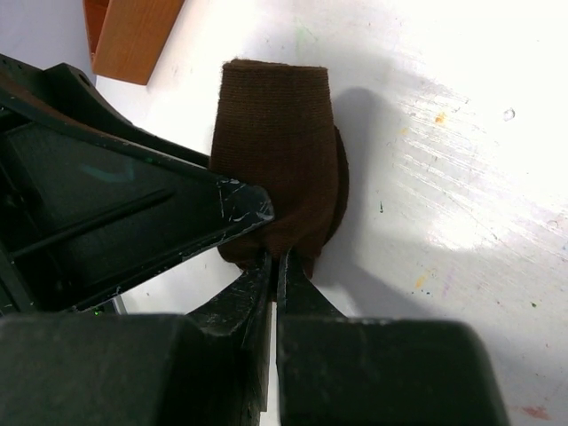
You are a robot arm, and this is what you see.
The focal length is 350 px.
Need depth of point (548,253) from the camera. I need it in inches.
3.8 in
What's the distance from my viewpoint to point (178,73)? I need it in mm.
282 mm
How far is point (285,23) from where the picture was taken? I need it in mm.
180 mm
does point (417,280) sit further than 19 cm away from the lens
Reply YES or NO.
NO
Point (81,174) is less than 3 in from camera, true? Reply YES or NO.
NO
